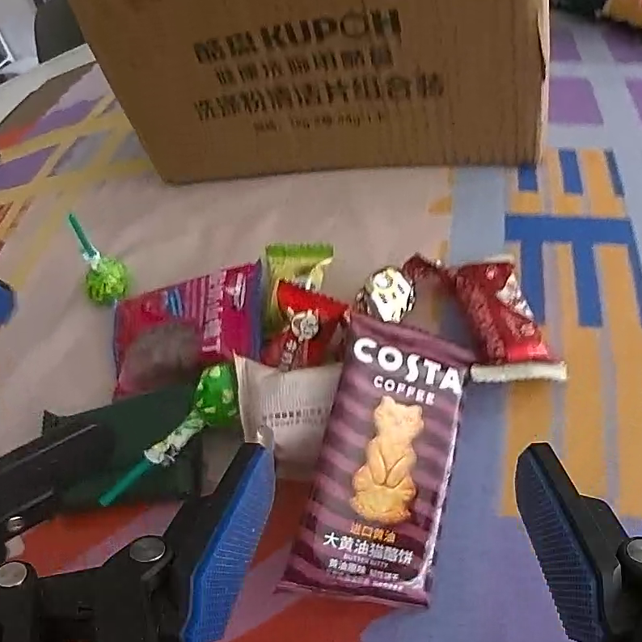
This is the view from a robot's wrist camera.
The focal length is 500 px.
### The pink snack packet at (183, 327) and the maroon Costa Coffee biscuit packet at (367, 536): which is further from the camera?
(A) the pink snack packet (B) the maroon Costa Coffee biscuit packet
A

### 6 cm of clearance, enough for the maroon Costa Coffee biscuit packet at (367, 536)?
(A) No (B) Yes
B

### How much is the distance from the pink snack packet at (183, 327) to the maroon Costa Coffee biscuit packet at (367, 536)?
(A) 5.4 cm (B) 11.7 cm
B

